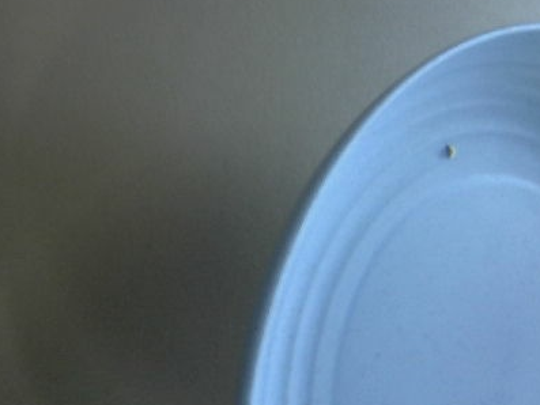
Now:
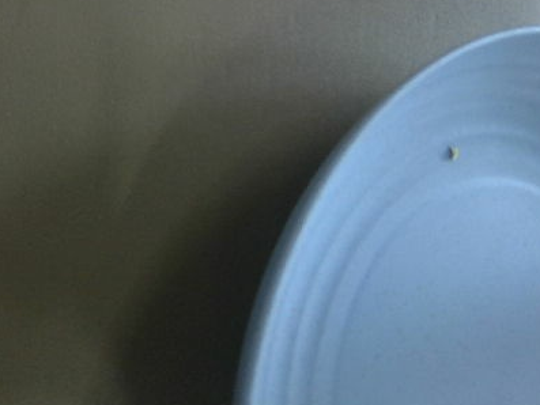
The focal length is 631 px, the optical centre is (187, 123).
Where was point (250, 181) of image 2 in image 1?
hidden
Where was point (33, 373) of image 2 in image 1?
out of view
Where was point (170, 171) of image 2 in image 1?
hidden
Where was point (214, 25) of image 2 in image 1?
hidden
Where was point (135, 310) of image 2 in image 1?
out of view
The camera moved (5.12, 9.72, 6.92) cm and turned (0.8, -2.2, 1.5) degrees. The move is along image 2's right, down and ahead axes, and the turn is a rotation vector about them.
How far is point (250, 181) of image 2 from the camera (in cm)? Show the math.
Match in image 1: hidden, so can't triangulate
Estimated depth ≈ 19.3 cm
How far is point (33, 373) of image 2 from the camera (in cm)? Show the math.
Match in image 1: out of view, so can't triangulate
Estimated depth ≈ 16.9 cm
